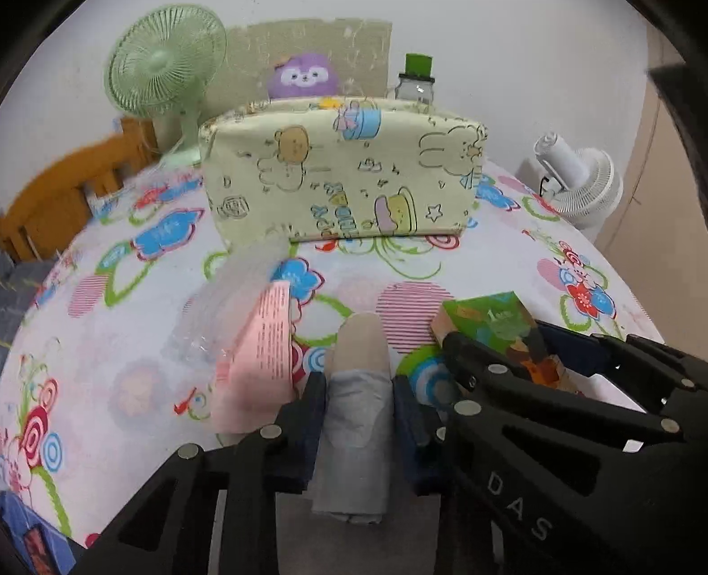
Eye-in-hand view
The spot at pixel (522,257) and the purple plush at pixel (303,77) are 48.9 cm apart.
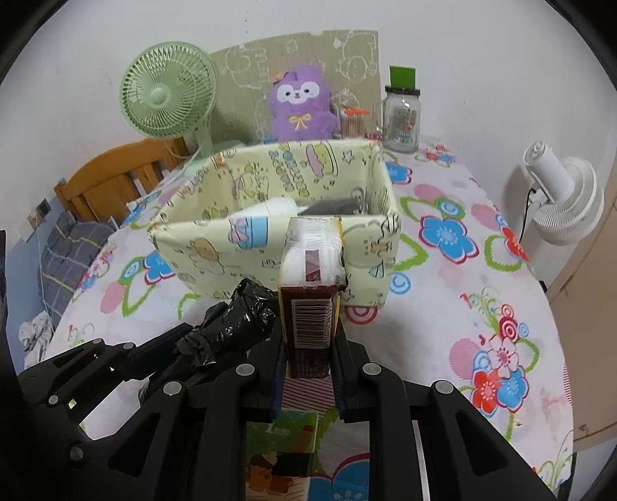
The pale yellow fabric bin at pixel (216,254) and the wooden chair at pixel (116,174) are 85.1 cm apart.
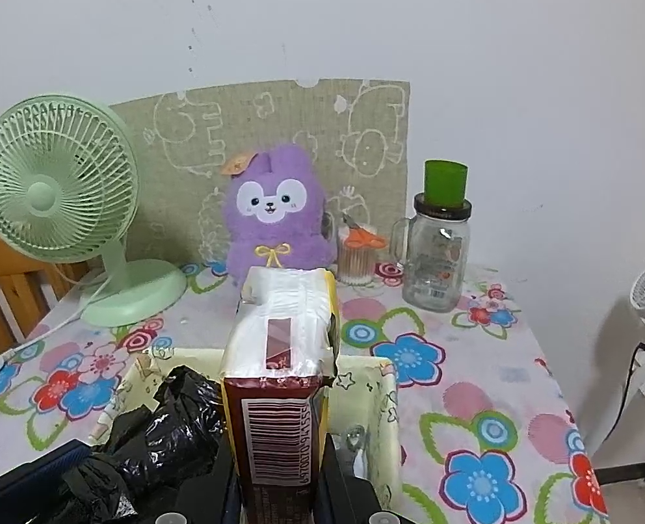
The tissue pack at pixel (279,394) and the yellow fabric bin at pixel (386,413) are 18.3 cm apart.
